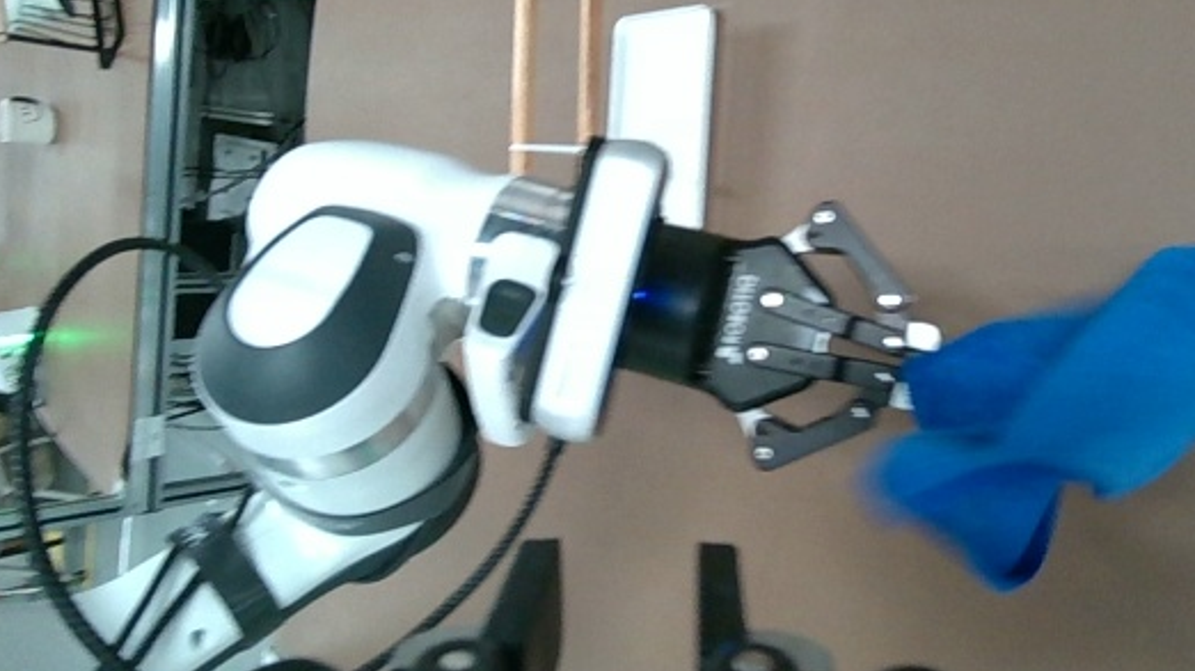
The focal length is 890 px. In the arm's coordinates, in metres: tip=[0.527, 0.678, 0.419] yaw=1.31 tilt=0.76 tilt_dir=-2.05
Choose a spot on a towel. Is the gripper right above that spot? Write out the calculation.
Towel: at (1095, 408)
Spot straight below the gripper: (1129, 419)
Offset right in the image ≈ -0.012 m
Offset up in the image ≈ 0.005 m
Image right, in the arm's axes = (cos(yaw), sin(yaw)) = (cos(1.31), sin(1.31)) = (0.258, 0.966)
Image up, in the arm's axes = (-sin(yaw), cos(yaw)) = (-0.966, 0.258)
Move = offset right * image right + offset up * image up = -0.012 * (0.258, 0.966) + 0.005 * (-0.966, 0.258) = (-0.008, -0.010) m
New position = tip + move = (0.527, 0.678) + (-0.008, -0.010) = (0.519, 0.668) m
Length of the move = sqrt((-0.008)^2 + (-0.010)^2) = 0.013 m
Lined up (within 0.02 m)? 0.013 < 0.02, so yes
